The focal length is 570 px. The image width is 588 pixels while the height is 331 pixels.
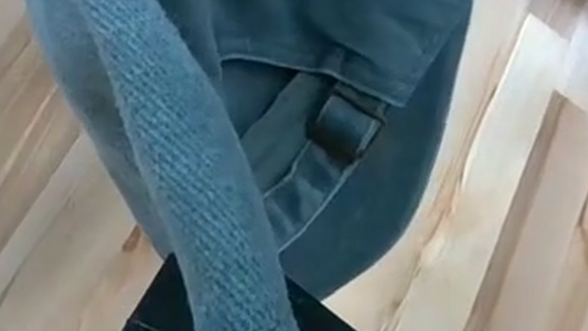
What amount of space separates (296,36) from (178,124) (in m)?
0.116

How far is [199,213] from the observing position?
3.05 inches

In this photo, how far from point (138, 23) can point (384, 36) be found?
4.79 inches

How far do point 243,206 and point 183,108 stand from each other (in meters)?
0.016

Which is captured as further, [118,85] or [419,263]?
[419,263]

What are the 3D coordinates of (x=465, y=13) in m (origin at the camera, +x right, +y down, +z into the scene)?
(0.052, -0.047, 0.191)

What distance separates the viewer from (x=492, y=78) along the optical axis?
0.362 m

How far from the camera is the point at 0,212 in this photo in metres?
0.231

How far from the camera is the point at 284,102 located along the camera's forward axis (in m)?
0.189

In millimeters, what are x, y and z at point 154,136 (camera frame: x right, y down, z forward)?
(-20, -4, 78)

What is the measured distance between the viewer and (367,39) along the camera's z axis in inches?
7.48

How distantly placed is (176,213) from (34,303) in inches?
7.29

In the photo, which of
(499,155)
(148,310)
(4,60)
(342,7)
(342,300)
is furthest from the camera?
(499,155)

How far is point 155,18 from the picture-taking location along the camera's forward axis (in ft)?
0.270

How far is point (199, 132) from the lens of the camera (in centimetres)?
8.0

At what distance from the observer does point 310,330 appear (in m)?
0.077

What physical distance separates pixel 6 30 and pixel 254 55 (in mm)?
140

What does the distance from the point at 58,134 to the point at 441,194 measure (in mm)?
204

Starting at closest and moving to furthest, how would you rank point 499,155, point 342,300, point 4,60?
point 4,60 < point 342,300 < point 499,155

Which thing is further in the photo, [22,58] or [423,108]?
[22,58]

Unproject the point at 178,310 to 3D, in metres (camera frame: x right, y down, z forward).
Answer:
(-0.016, 0.021, 0.079)

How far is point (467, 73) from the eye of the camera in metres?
0.356

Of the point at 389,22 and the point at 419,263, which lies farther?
the point at 419,263
